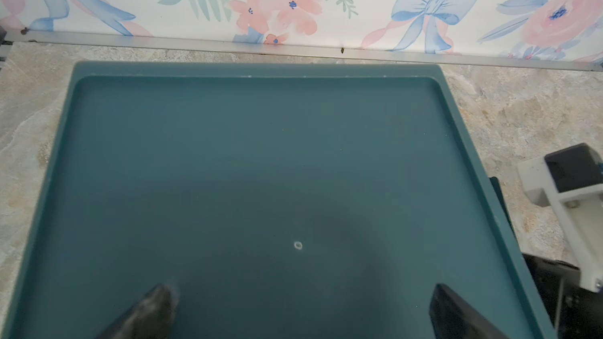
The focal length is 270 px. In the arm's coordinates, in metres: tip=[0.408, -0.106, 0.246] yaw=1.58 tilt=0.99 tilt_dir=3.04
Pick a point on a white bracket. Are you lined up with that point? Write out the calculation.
White bracket: pixel (573, 199)
Where the gripper would land if lowered straight down: (299, 295)
Error right in the picture: about 0.201 m
Error up in the picture: about 0.057 m
Picture right, in the arm's axes = (cos(yaw), sin(yaw)) = (cos(1.58), sin(1.58)) = (-0.009, 1.000)
Picture up, in the arm's axes = (-sin(yaw), cos(yaw)) = (-1.000, -0.009)
Move = error right * picture right + error up * picture up = 0.201 * (-0.009, 1.000) + 0.057 * (-1.000, -0.009) = (-0.059, 0.200) m
Goal = tip + move = (0.408, -0.106) + (-0.059, 0.200) = (0.349, 0.094) m
Length of the move = sqrt((-0.059)^2 + 0.200^2) = 0.209 m
Lined up (within 0.02 m)? 0.209 >= 0.02, so no
